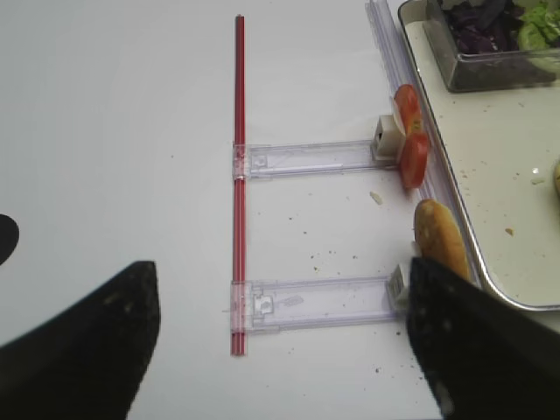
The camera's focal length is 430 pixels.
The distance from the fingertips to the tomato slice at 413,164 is 25.2 cm.
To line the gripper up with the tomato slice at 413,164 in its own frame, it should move 10.8 cm to the right and 3.7 cm down.
